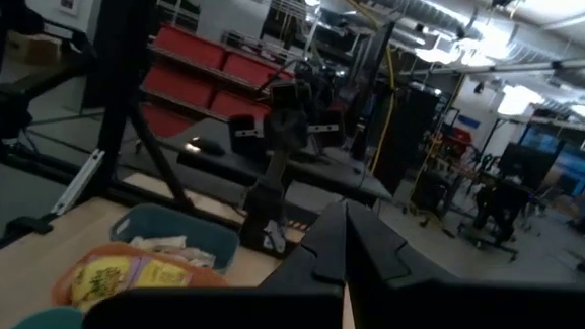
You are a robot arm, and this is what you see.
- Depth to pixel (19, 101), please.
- Approximately 2.4ft
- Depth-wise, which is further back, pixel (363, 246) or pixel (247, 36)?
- Pixel (247, 36)
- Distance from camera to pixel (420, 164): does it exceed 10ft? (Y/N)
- Y
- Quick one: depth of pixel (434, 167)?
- Approximately 16.7ft
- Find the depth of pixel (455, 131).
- Approximately 17.1ft
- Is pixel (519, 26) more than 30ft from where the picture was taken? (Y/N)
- N
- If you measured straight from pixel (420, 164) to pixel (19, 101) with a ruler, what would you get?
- Approximately 17.1ft
